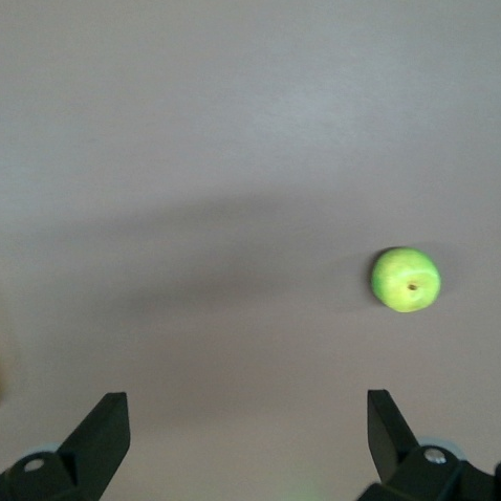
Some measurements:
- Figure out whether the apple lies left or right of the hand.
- right
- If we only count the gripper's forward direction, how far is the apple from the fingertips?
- 33.1 centimeters
